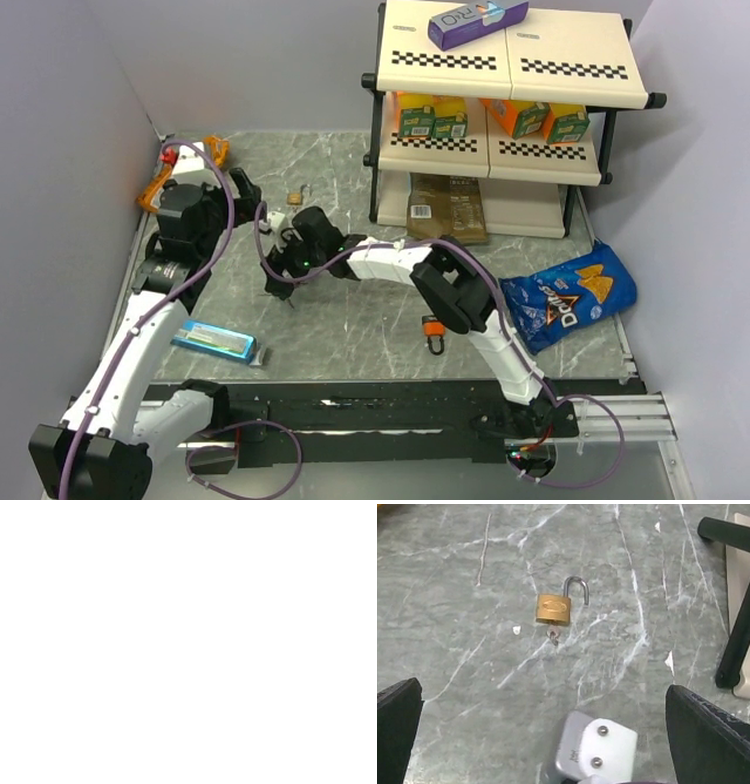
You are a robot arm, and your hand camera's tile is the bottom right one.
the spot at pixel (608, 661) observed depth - 47.2 cm
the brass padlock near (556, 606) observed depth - 47.5 cm
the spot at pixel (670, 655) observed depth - 49.4 cm
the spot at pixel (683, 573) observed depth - 55.1 cm
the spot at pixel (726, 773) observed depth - 9.5 cm
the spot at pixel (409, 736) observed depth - 14.0 cm
